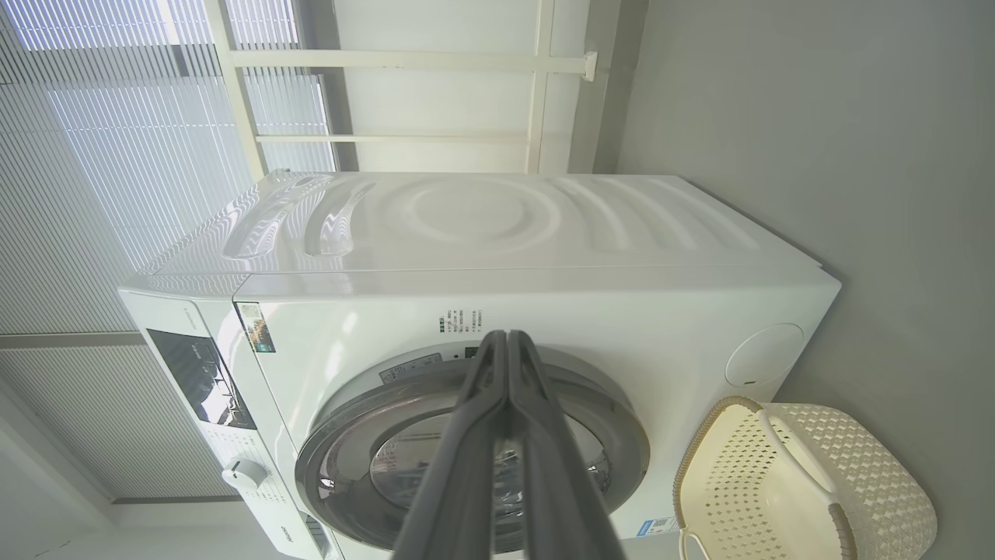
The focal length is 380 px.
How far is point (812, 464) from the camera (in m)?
0.38
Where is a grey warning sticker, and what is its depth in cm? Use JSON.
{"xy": [253, 323], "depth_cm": 41.1}
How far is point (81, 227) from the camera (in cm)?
131.1
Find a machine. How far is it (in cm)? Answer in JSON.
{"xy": [315, 309], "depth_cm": 39.6}
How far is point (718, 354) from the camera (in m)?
0.49
